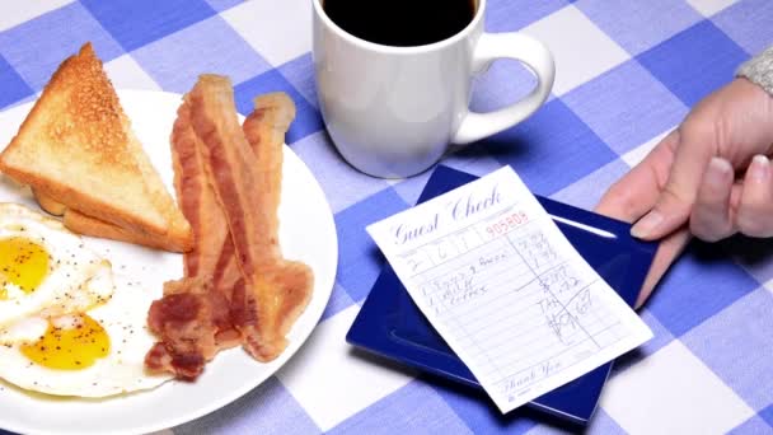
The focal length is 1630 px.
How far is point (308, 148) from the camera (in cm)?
99.6
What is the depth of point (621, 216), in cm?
96.1
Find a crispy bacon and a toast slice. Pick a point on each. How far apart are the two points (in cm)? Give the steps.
Crispy bacon: pixel (228, 235), depth: about 90.2 cm
Toast slice: pixel (103, 227), depth: about 90.8 cm
Difference across the image: about 7.0 cm
Depth difference = 90.8 - 90.2 = 0.6 cm
Total distance = sqrt(difference across the image^2 + depth difference^2) = sqrt(7.0^2 + 0.6^2) = 7.0 cm
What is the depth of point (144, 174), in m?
0.922
